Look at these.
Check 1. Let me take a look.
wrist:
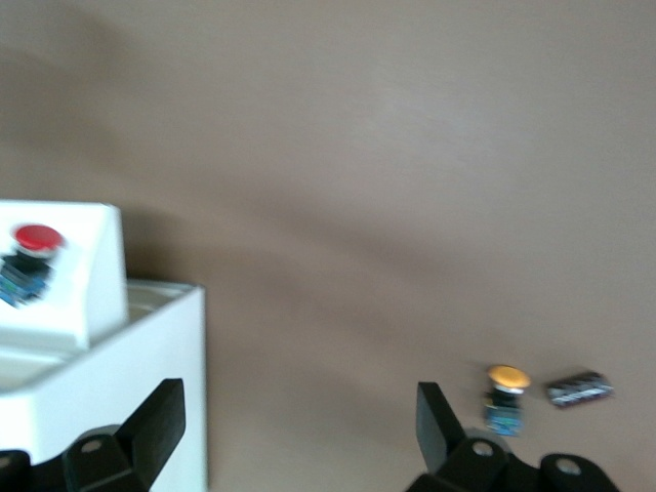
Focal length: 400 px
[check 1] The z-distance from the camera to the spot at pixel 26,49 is 512 mm.
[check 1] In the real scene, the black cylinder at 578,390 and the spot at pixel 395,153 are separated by 357 mm, point to point.
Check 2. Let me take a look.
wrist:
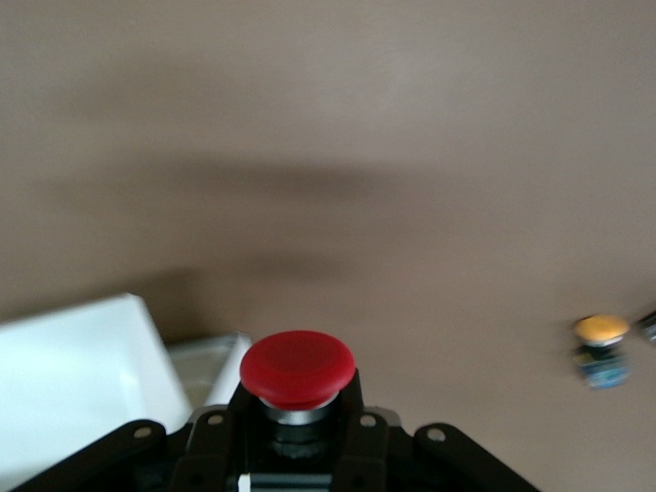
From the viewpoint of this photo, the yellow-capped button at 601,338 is 432 mm away.
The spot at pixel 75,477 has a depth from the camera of 94 mm.
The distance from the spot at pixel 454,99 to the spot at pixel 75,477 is 404 mm.
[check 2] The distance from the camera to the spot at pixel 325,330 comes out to 475 mm.
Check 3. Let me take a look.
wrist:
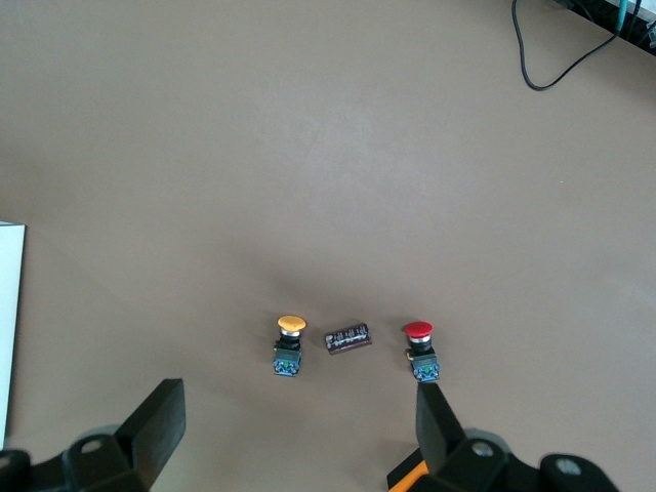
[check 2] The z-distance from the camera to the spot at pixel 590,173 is 410 mm.
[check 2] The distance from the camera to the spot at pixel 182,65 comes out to 389 mm.
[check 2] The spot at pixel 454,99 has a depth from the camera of 392 mm.
